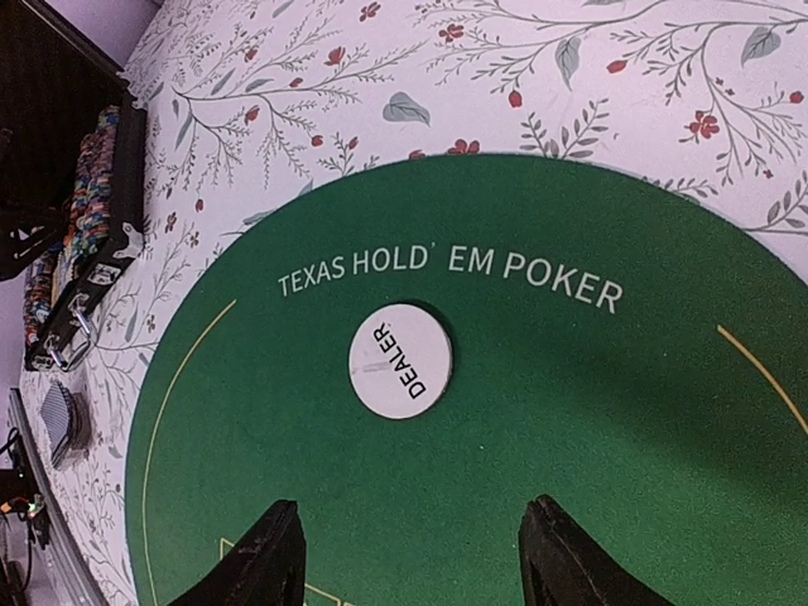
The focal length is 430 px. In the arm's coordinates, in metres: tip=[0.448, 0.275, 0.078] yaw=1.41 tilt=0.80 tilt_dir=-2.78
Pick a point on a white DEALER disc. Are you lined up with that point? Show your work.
White DEALER disc: pixel (399, 359)
Spot straight below the gripper: (493, 474)
Offset right in the picture ~ -0.037 m
Offset up in the picture ~ 0.047 m
Picture right, in the arm's axes = (cos(yaw), sin(yaw)) = (cos(1.41), sin(1.41)) = (0.160, 0.987)
Picture up, in the arm's axes = (-sin(yaw), cos(yaw)) = (-0.987, 0.160)
Move = offset right * picture right + offset up * picture up = -0.037 * (0.160, 0.987) + 0.047 * (-0.987, 0.160) = (-0.052, -0.029) m
Target = tip + move = (0.448, 0.275) + (-0.052, -0.029) = (0.396, 0.246) m
Distance to move = sqrt((-0.052)**2 + (-0.029)**2) = 0.060 m
Lined up (within 0.02 m)? 0.060 >= 0.02, so no
